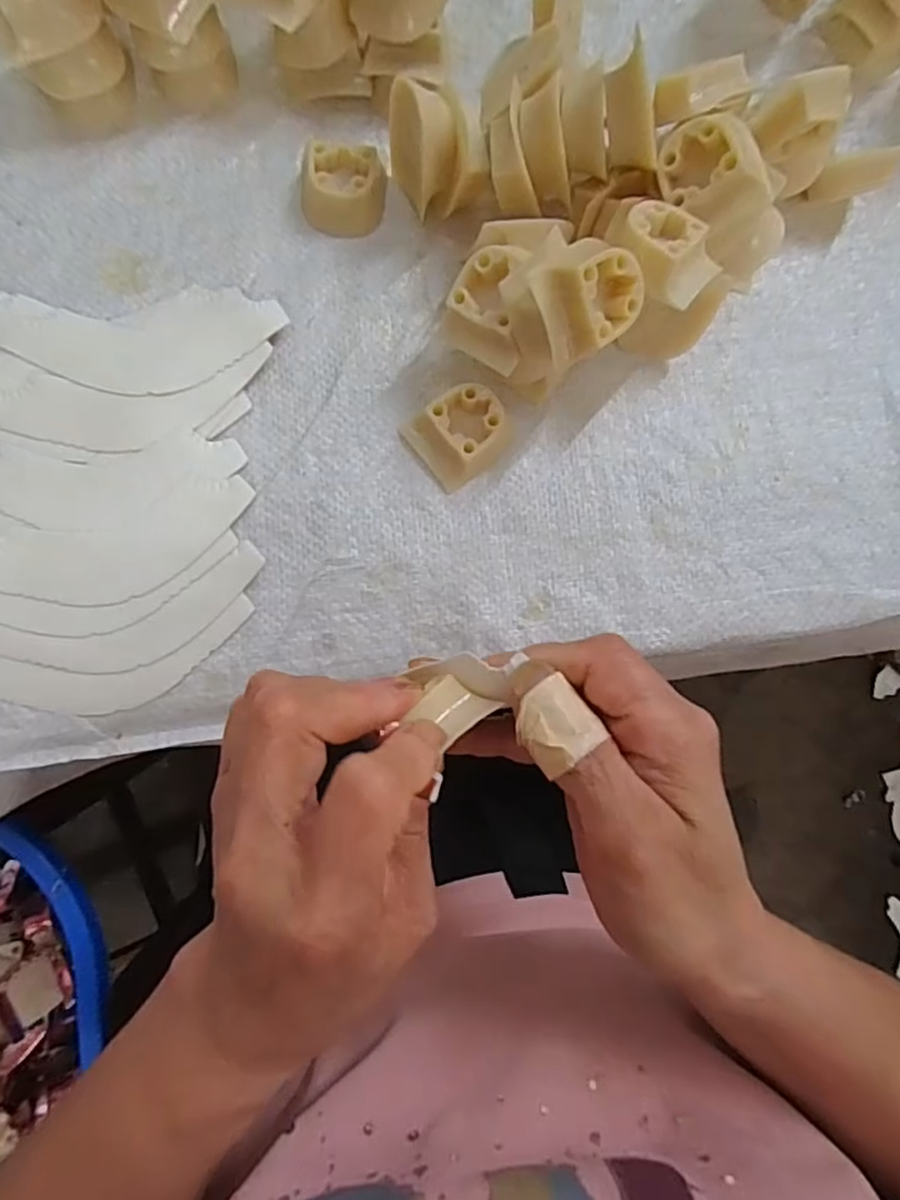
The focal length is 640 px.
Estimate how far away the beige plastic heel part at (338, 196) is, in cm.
29.8
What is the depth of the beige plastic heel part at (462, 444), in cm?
28.9
